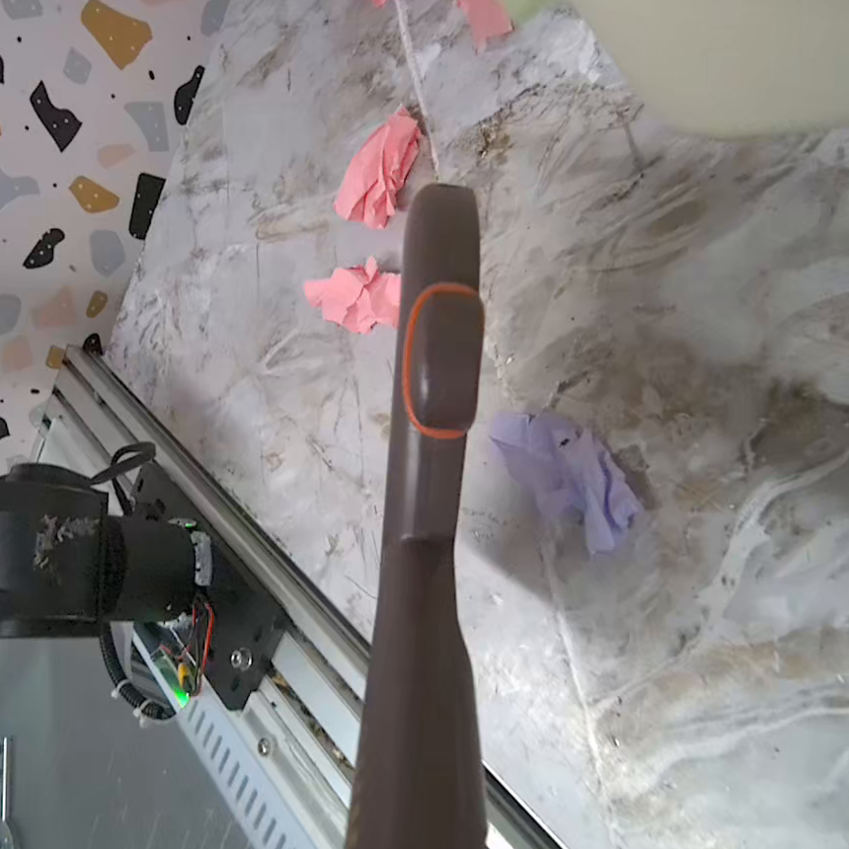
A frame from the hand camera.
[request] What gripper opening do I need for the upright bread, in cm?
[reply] No upright bread in view, so I can't say.
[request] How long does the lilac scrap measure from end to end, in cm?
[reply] Roughly 7.9 cm.
